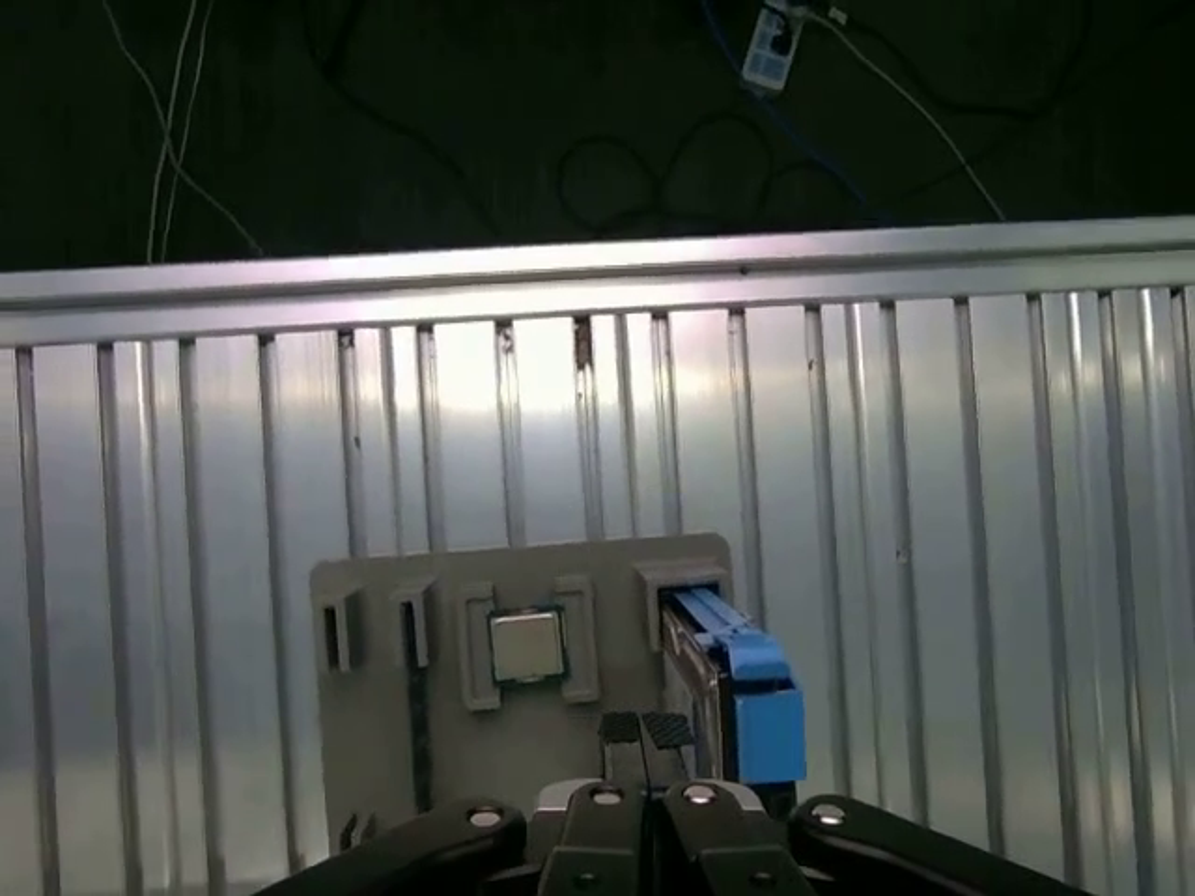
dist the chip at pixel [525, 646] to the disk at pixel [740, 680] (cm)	15
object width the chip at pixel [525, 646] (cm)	3
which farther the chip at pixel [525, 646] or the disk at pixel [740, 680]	chip
